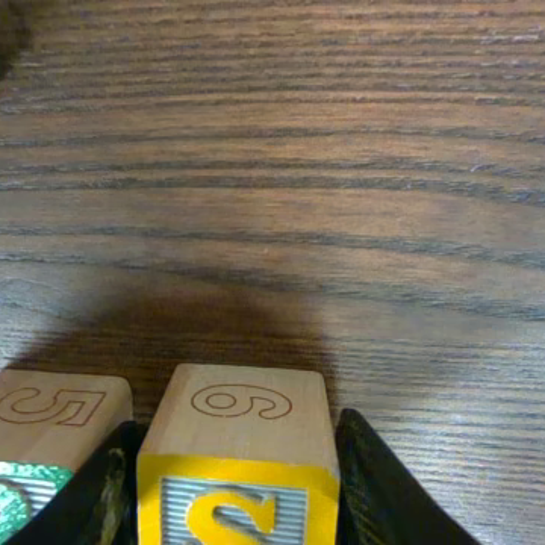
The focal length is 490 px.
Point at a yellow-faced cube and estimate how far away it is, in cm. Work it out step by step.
Position in the image: (236, 456)
Endpoints: (140, 454), (335, 454)
Span in the image = 335 - 140 = 195 px
Actual span ≈ 3.0 cm
Distance from the camera = focal length * actual span / span in the image = 490 * 3.0 / 195 = 7.5 cm
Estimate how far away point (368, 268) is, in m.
0.094
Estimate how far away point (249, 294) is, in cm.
9.7
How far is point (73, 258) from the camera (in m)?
0.100
